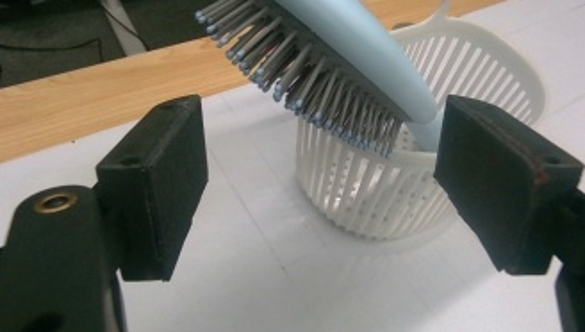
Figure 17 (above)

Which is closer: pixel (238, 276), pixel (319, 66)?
Pixel (319, 66)
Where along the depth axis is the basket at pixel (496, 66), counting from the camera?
23.8 centimeters
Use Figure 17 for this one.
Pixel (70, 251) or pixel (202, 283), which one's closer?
Pixel (70, 251)
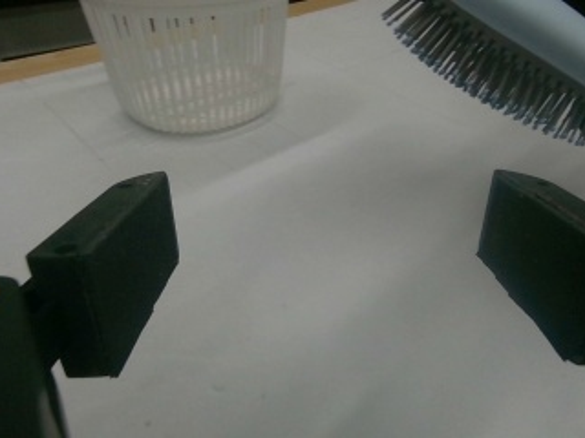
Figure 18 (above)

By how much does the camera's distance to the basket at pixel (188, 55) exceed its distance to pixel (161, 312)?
6.5 centimeters
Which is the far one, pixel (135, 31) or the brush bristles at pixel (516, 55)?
Pixel (135, 31)
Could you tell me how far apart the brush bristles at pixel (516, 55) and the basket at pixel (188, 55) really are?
18.4 centimeters
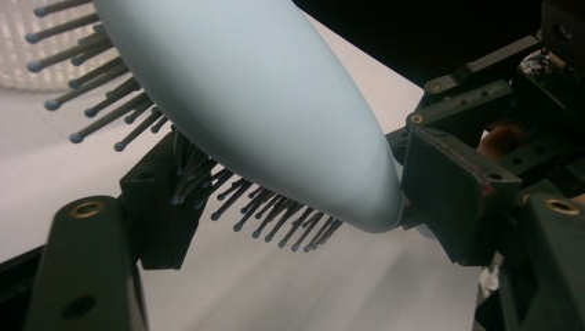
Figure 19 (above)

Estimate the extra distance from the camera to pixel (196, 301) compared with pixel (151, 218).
7.7 centimeters
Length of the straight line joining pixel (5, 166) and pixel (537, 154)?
26.4 centimeters
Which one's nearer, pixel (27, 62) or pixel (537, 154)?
Pixel (537, 154)
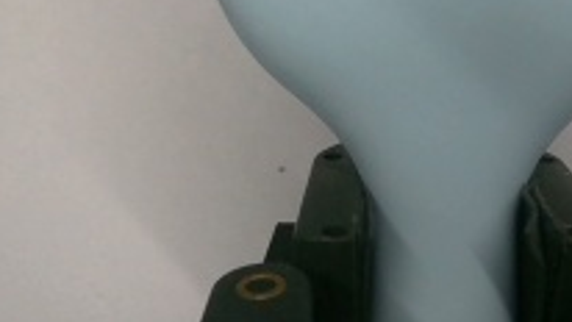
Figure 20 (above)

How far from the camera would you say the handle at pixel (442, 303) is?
8.4 centimeters
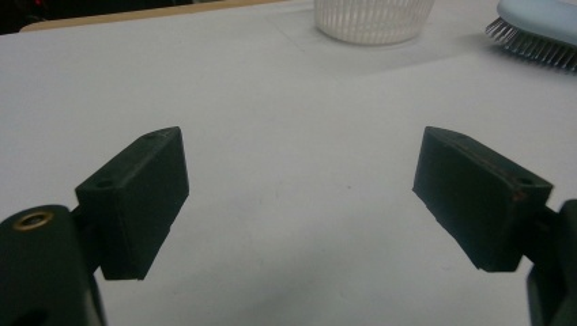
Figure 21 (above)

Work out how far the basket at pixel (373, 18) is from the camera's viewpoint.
28.6 centimeters
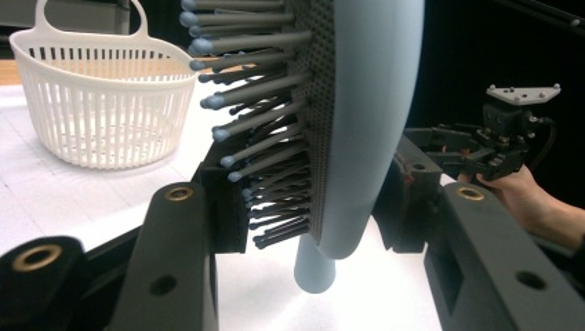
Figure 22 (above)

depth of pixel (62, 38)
25.5 centimeters
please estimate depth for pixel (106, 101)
23.0 centimeters
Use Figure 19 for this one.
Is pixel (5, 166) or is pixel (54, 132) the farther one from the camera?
Pixel (54, 132)
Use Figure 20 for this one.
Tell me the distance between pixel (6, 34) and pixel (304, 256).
15.8 centimeters
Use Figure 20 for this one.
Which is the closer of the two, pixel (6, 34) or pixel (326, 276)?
Pixel (326, 276)
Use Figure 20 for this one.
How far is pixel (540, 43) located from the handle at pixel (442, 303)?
3.9 centimeters
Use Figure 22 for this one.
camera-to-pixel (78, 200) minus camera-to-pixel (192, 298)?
19.3 centimeters
